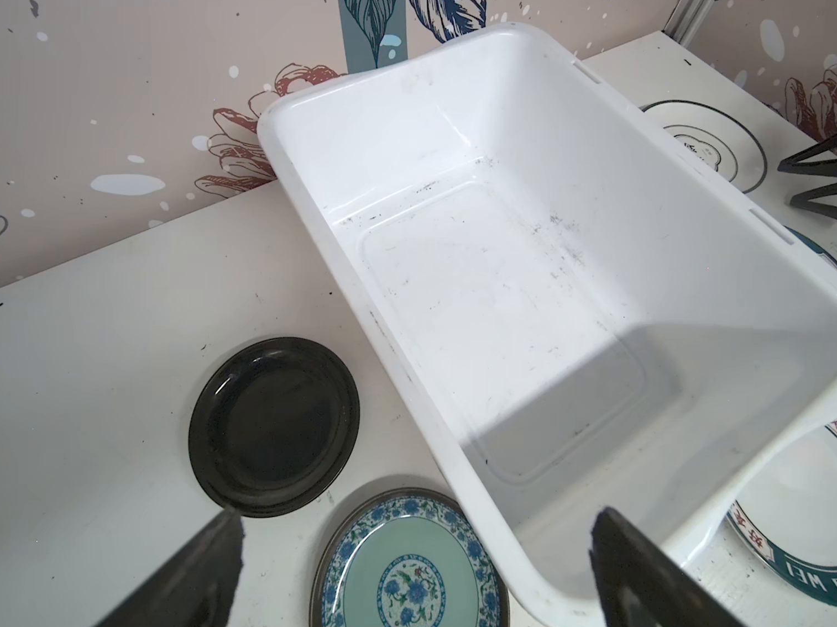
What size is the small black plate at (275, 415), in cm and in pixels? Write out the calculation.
Actual size ≈ 14.6 cm
Edge pixels: (213, 376), (334, 477)
Size in pixels = √((334 − 213)² + (477 − 376)²) = 158 px
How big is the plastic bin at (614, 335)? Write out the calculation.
Actual size ≈ 41.1 cm
Edge pixels: (342, 77), (735, 494)
Size in pixels = √((735 − 342)² + (494 − 77)²) = 573 px
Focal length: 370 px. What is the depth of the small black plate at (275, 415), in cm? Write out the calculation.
Distance = focal length × actual size ÷ size in pixels = 370 × 14.6 ÷ 158 = 34.2 cm
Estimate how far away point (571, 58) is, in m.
0.381
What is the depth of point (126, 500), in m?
0.323
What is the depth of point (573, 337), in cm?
40.0
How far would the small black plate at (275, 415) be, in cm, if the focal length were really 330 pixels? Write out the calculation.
Distance = focal length × actual size ÷ size in pixels = 330 × 14.6 ÷ 158 = 30.5 cm
